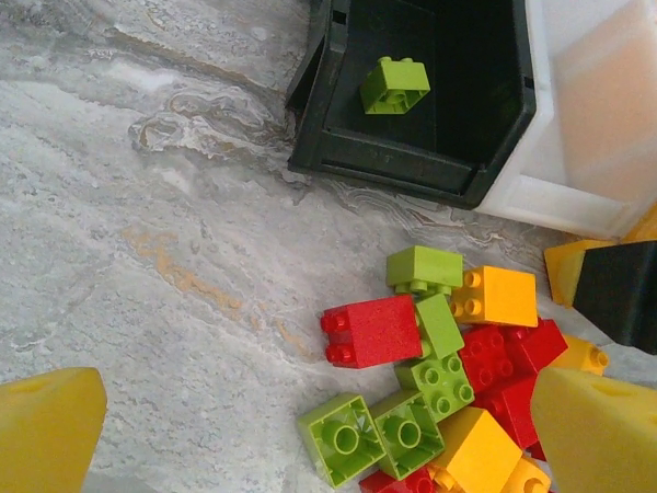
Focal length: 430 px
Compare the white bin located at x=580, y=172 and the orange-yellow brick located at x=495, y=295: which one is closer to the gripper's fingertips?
The orange-yellow brick.
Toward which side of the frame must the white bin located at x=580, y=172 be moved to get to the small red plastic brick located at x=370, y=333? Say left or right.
Left.
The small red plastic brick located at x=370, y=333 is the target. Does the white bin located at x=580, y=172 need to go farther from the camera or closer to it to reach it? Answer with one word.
Closer.
